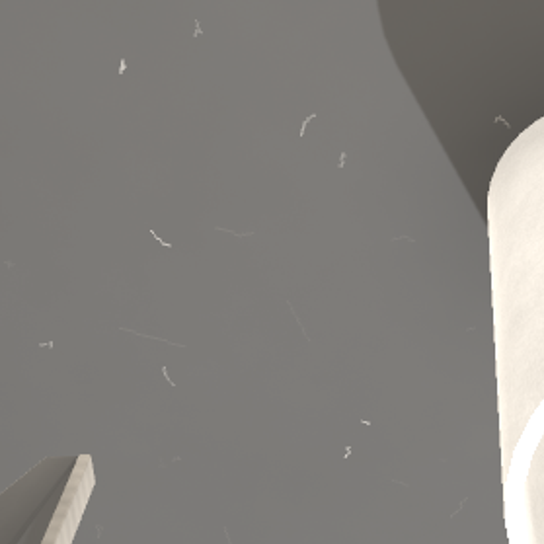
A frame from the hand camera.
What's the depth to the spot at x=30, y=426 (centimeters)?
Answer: 29 cm
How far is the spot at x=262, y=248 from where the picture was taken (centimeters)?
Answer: 26 cm
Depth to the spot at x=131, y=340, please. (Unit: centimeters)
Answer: 28 cm
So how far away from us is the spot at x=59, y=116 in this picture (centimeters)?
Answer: 24 cm
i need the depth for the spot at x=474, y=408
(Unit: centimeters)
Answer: 28 cm
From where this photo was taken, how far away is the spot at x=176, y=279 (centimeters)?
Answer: 26 cm
